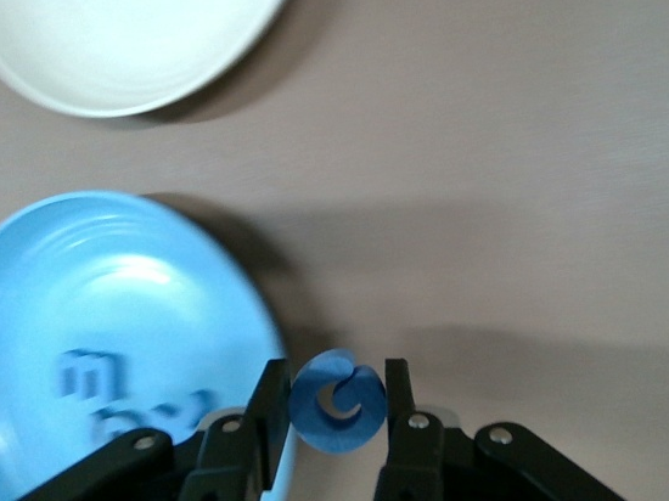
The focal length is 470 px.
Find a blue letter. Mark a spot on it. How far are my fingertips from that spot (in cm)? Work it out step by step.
Where the fingertips would meet: at (336, 382), depth ~ 16.4 cm
Blue letter: at (338, 401), depth ~ 14.6 cm
Forward = object depth - fingertip depth = 14.6 - 16.4 = -1.8 cm
Right of the fingertips ~ 0.2 cm
Down from the fingertips ~ 0.0 cm
Straight-line distance = sqrt(forward**2 + right**2 + down**2) = sqrt((-1.8)**2 + 0.2**2 + 0.0**2) = 1.8 cm
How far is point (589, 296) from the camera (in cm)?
18.9
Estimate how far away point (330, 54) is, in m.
0.215
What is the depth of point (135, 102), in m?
0.224
